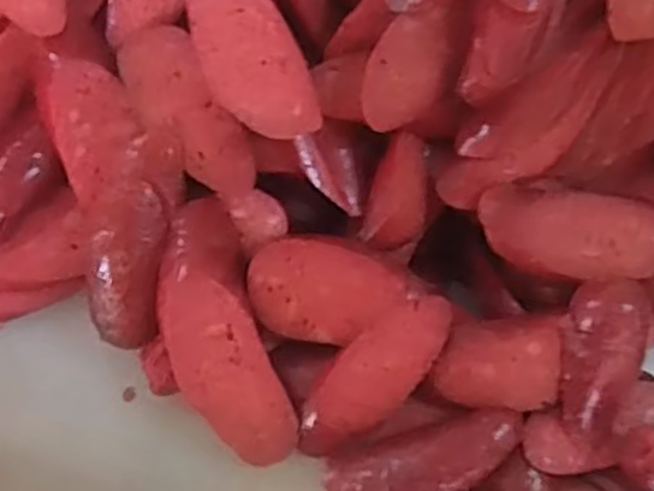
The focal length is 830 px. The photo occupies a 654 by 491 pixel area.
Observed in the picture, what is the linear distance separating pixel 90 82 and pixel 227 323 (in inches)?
4.60

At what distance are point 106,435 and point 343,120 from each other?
0.168m

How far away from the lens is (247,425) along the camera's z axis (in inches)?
13.46

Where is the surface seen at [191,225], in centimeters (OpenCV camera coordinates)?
(-5.9, -0.9, 35.5)

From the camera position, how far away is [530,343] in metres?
0.351

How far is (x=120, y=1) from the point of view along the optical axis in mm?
349

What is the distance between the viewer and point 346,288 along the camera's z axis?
347 mm

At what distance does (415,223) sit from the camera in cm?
35.7

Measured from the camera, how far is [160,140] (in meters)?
0.344

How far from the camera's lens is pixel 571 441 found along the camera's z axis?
1.187 ft

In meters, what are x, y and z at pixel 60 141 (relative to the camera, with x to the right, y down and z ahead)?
(-0.112, -0.044, 0.340)

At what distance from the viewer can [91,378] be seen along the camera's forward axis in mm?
361

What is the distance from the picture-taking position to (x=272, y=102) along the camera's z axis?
330 mm

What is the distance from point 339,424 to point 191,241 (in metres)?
0.098

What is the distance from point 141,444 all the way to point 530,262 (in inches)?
7.19

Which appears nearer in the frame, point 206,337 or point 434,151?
point 206,337

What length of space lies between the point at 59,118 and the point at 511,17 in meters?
0.191

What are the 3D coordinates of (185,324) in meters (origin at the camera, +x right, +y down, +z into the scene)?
(-0.058, 0.032, 0.337)

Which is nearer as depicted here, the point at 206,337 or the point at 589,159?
the point at 206,337

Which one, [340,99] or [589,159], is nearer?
[340,99]

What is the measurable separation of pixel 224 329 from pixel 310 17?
0.444ft
